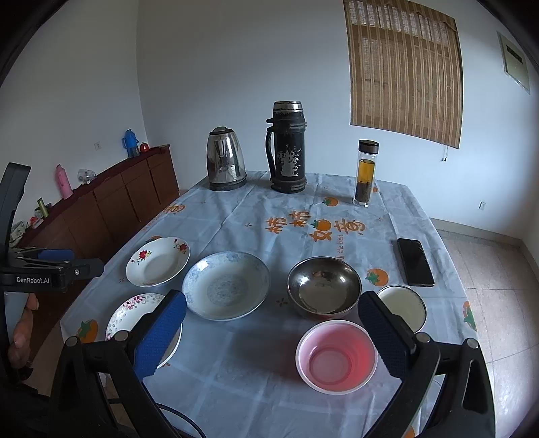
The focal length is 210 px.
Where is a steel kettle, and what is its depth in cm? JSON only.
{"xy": [225, 159], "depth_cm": 75.5}
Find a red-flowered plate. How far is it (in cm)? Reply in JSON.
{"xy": [158, 260], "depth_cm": 47.6}
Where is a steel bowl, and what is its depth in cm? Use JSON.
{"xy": [324, 287], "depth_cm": 35.5}
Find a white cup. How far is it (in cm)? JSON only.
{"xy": [403, 307], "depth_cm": 31.5}
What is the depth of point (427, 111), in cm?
125.9
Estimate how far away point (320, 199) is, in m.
0.699
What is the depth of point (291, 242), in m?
0.518
